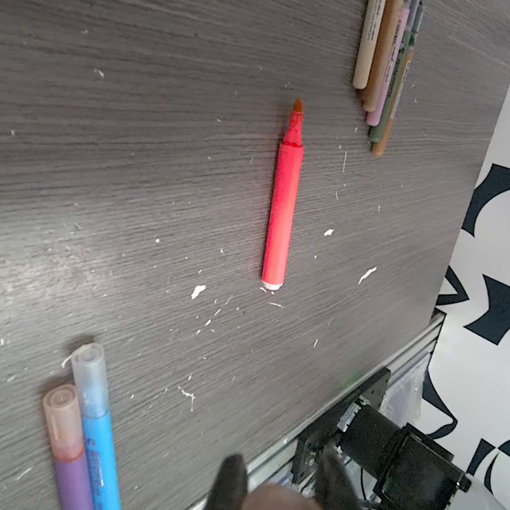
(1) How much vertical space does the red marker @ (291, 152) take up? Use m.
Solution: 0.015 m
